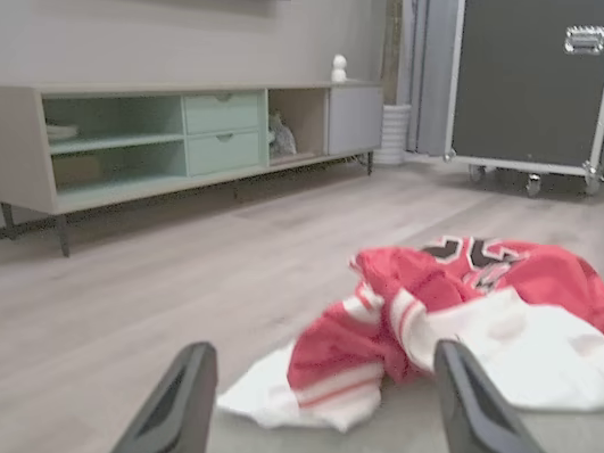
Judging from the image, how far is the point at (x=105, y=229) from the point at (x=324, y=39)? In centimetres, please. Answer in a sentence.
Measured point to point, the point at (x=105, y=229) and the point at (x=324, y=39) are 175 centimetres apart.
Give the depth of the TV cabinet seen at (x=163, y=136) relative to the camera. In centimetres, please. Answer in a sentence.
From the viewpoint of this photo, the TV cabinet seen at (x=163, y=136) is 208 centimetres away.
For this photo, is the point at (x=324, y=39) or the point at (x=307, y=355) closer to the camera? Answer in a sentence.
Of the point at (x=324, y=39) and the point at (x=307, y=355), the one in front from the camera's view is the point at (x=307, y=355).
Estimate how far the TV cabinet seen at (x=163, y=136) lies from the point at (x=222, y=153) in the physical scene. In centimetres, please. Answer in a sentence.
The vector from the point at (x=222, y=153) to the TV cabinet seen at (x=163, y=136) has a length of 27 centimetres.
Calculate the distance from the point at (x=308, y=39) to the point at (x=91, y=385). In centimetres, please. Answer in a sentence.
In the real scene, the point at (x=308, y=39) and the point at (x=91, y=385) are separated by 246 centimetres, point to point.
